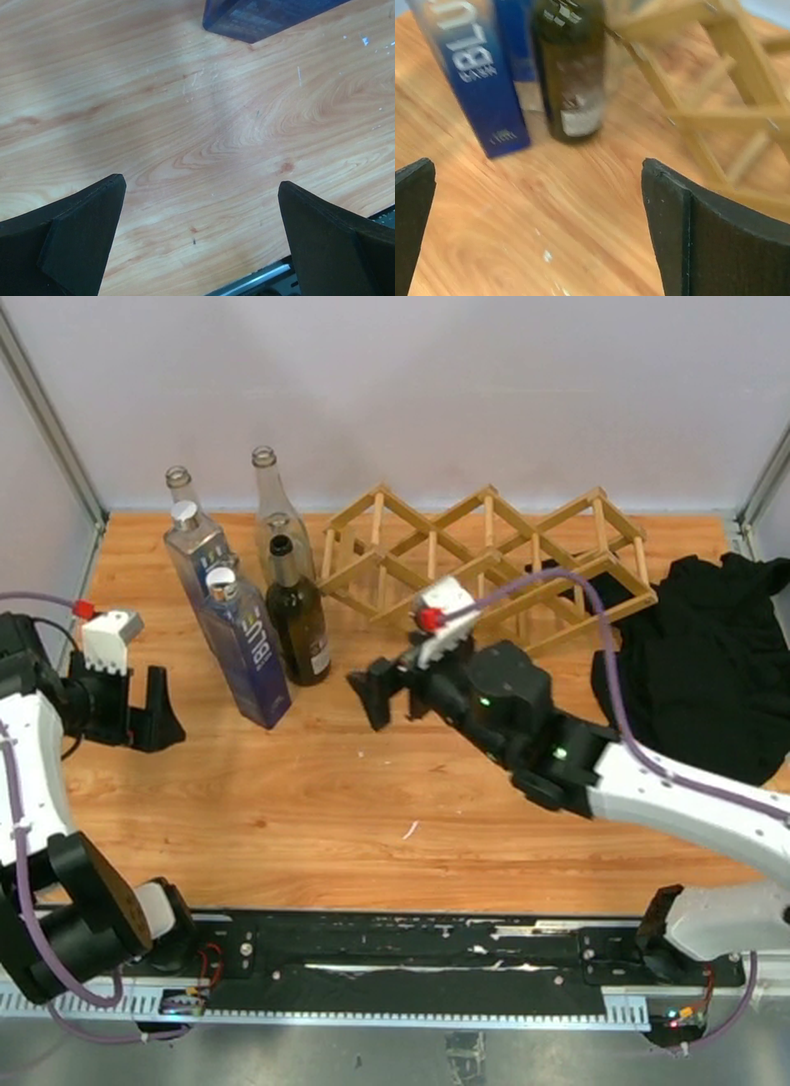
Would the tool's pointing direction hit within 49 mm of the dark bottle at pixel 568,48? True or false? False
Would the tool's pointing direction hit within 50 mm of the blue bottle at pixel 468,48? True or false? False
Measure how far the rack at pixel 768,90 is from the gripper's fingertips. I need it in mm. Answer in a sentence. The distance separating the rack at pixel 768,90 from the fingertips is 213 mm.
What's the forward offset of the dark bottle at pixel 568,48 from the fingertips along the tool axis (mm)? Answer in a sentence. Looking down the gripper's axis, the fingertips are behind the dark bottle at pixel 568,48 by 171 mm.
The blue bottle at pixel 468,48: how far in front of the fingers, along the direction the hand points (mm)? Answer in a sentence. Along the gripper's pointing direction, the blue bottle at pixel 468,48 lies ahead of the fingertips by 160 mm.
